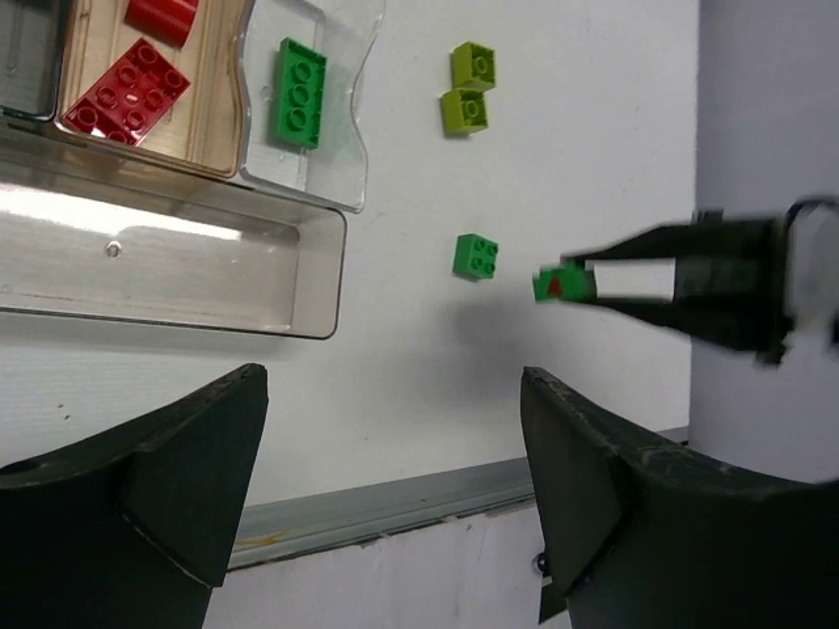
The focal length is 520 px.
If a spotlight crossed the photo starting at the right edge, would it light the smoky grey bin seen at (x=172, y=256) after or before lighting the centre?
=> after
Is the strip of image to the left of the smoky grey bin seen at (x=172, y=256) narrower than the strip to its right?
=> yes
